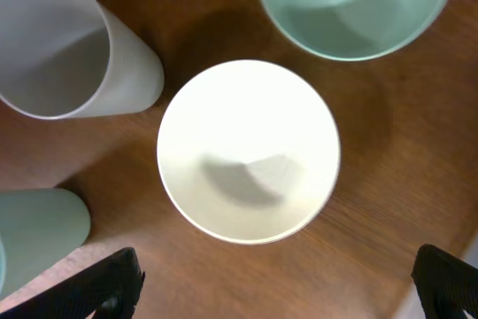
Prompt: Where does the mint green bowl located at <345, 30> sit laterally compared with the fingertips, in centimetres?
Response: right: 5.0

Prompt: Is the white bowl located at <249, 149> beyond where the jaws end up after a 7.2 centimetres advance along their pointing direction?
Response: Yes

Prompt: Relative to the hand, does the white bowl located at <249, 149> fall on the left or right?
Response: left

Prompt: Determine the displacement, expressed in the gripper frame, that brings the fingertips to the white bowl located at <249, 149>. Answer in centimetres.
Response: left: 2.5; down: 2.3; forward: 14.3

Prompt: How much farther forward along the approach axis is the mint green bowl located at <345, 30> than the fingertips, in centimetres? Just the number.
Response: 17.2

